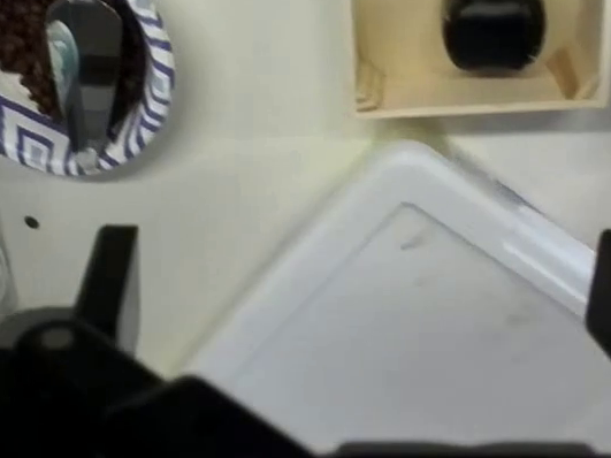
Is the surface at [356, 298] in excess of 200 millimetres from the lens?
Yep.
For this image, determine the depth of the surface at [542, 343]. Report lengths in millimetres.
453 millimetres.
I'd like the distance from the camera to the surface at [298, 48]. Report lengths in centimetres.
50.6 centimetres.
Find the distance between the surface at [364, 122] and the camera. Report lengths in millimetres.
522 millimetres.
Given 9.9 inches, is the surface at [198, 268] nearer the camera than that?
Nope.
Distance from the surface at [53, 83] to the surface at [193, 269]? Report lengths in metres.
0.163 metres.
